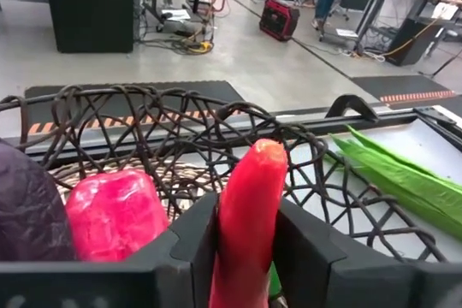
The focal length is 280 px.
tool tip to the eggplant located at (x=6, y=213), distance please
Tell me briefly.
102mm in a straight line.
